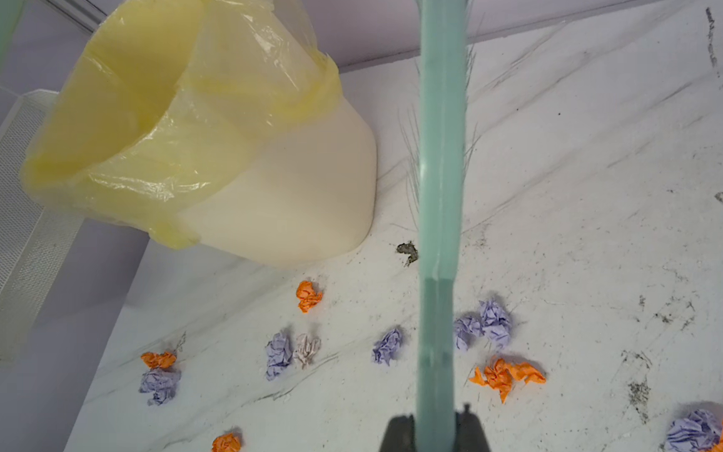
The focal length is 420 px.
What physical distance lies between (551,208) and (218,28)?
329mm

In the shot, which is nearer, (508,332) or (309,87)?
(508,332)

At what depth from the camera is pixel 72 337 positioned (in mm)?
757

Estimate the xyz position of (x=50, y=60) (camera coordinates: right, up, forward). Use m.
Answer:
(-0.474, 0.244, 0.728)

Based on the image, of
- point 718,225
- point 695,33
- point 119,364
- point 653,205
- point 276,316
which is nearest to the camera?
point 718,225

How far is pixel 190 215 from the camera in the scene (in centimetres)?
40.7

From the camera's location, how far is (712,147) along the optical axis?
0.327 metres

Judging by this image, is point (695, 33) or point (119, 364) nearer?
point (695, 33)

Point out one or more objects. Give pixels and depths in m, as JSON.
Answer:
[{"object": "green brush", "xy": [441, 159], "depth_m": 0.093}, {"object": "yellow-lined bin", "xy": [226, 125], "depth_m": 0.340}]

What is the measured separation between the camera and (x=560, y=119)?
1.382ft

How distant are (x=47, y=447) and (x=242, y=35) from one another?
0.699 meters

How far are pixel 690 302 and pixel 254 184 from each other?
1.225ft

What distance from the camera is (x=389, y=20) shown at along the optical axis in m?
0.582

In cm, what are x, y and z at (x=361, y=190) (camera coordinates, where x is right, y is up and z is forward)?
(0.4, 4.1, 50.2)

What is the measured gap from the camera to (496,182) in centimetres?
44.2

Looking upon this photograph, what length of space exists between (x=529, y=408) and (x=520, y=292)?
9.4 cm

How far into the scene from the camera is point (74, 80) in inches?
18.01

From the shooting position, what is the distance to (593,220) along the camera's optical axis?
0.368m
